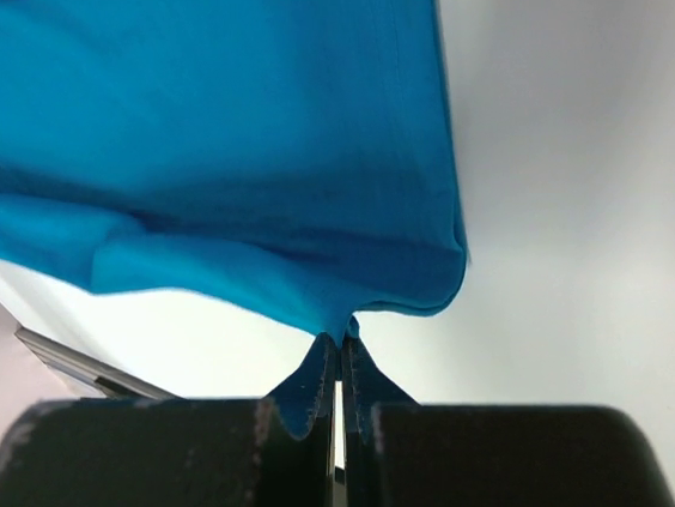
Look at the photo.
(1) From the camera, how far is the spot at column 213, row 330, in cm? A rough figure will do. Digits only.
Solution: 36
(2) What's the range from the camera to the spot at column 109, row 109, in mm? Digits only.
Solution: 228
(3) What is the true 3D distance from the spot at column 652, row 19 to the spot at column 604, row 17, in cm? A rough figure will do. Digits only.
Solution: 1
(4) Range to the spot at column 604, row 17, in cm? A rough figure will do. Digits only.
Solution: 12
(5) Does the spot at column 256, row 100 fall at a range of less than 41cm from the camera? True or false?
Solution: True
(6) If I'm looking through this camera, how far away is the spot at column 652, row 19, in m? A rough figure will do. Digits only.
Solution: 0.12
